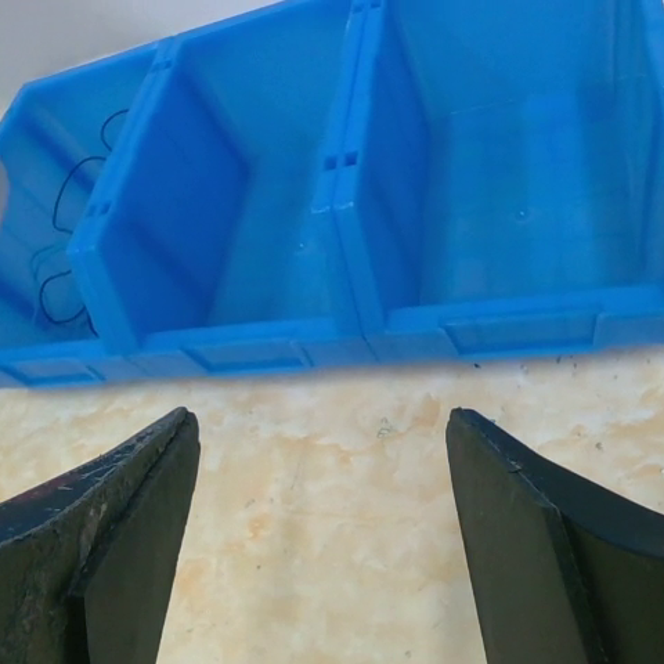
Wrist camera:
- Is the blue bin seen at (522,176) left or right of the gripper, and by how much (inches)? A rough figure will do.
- 5 inches right or so.
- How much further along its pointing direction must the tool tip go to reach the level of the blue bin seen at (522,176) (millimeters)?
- 254 millimeters forward.
